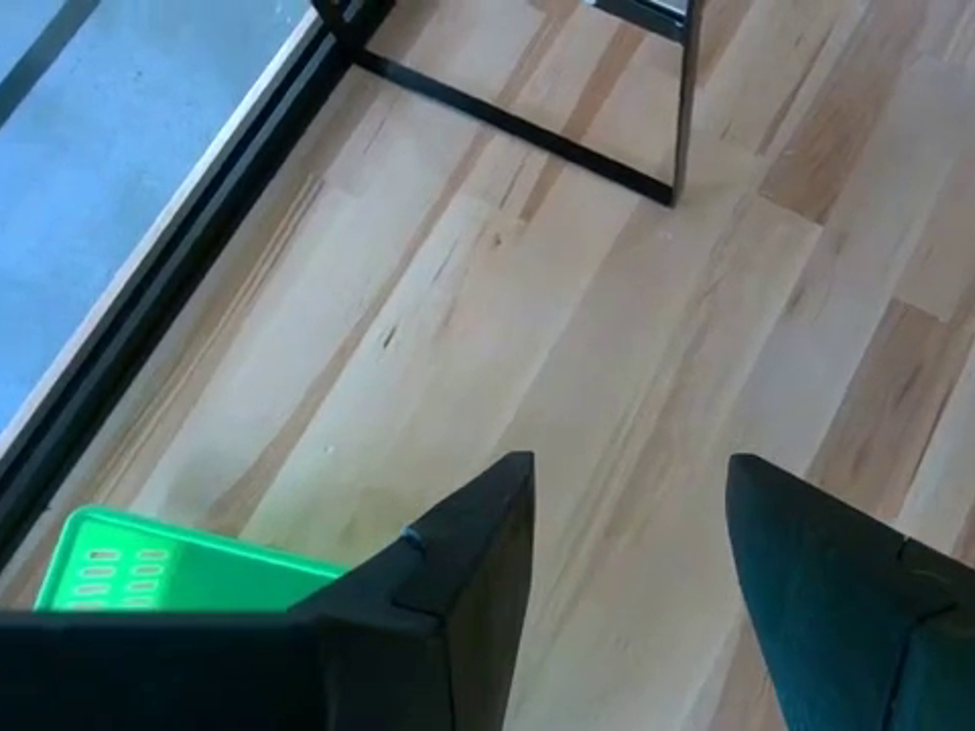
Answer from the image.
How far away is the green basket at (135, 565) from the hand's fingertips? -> ~28.9 centimeters
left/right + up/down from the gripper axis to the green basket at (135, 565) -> 21.3 centimeters to the left and 12.7 centimeters down
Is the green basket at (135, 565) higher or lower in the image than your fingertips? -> lower
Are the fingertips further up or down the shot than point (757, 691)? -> up
